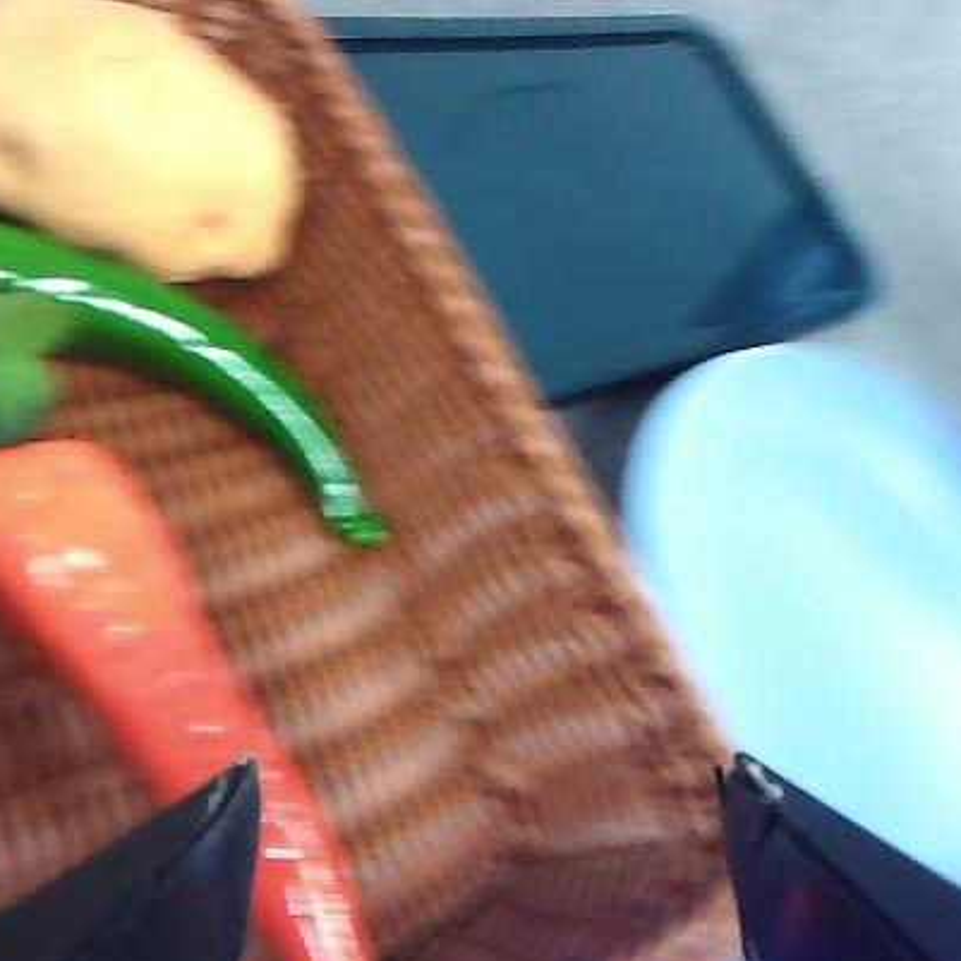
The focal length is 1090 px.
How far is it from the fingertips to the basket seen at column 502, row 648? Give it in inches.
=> About 6 inches.
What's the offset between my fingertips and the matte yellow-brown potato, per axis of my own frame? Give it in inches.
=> 4 inches to the left / 3 inches up / 6 inches forward.
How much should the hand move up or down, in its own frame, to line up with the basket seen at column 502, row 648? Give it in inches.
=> 2 inches down.
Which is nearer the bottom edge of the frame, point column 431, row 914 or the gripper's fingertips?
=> Point column 431, row 914.
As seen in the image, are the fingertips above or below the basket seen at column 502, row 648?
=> Below.
